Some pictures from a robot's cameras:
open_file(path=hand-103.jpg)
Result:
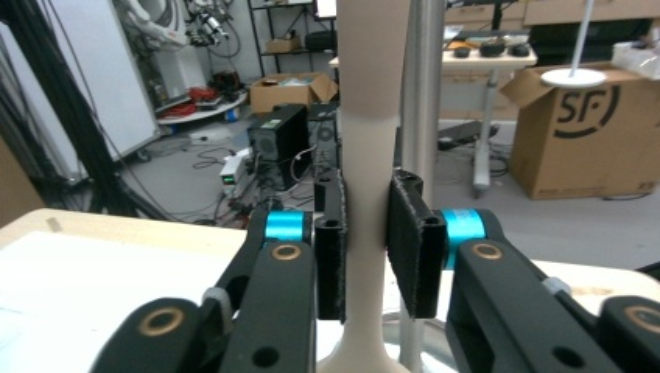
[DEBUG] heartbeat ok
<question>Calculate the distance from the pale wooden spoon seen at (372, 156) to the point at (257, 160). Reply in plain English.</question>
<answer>Straight-line distance, the pale wooden spoon seen at (372, 156) to the point at (257, 160): 66.9 in.</answer>
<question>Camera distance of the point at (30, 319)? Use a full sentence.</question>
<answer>Along the camera's viewing axis, the point at (30, 319) is 15.5 in out.</answer>
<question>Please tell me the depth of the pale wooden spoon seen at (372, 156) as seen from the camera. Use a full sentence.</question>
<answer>The distance from the camera to the pale wooden spoon seen at (372, 156) is 3.5 in.</answer>
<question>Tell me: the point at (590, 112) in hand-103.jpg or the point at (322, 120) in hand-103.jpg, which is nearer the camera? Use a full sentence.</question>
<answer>Of the point at (590, 112) in hand-103.jpg and the point at (322, 120) in hand-103.jpg, the one in front from the camera's view is the point at (590, 112) in hand-103.jpg.</answer>
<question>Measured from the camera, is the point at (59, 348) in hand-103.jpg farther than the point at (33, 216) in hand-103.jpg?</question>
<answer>no</answer>
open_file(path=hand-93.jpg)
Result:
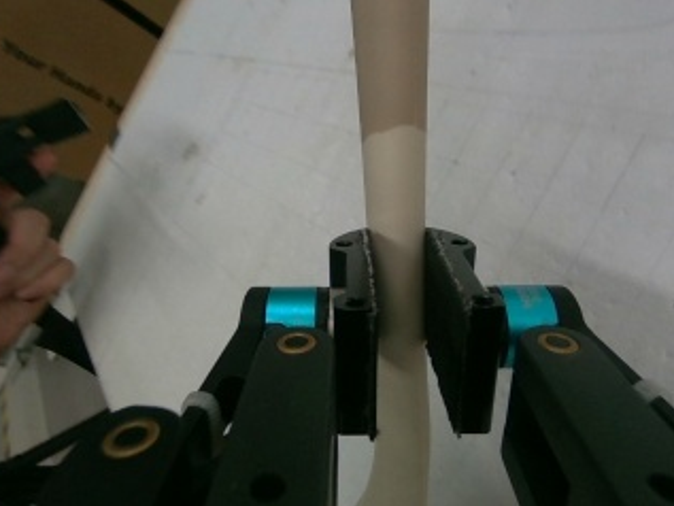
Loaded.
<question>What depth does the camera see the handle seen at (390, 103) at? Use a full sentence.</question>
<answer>From the viewpoint of this photo, the handle seen at (390, 103) is 3.4 in away.</answer>
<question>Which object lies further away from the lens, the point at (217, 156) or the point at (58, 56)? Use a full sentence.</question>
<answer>Of the two, the point at (217, 156) and the point at (58, 56), the farther is the point at (58, 56).</answer>
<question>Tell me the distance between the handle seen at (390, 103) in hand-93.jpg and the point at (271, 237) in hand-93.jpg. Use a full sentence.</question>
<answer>Measured point to point, the handle seen at (390, 103) in hand-93.jpg and the point at (271, 237) in hand-93.jpg are 6.4 in apart.</answer>
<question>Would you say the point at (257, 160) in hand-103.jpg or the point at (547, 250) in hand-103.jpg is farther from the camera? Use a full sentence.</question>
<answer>Of the point at (257, 160) in hand-103.jpg and the point at (547, 250) in hand-103.jpg, the more remote from the camera is the point at (257, 160) in hand-103.jpg.</answer>
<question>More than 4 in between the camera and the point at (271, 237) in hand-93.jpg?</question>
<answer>yes</answer>
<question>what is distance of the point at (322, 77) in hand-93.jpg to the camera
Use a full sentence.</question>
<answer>Looking through the camera, the point at (322, 77) in hand-93.jpg is about 10.1 in away.</answer>
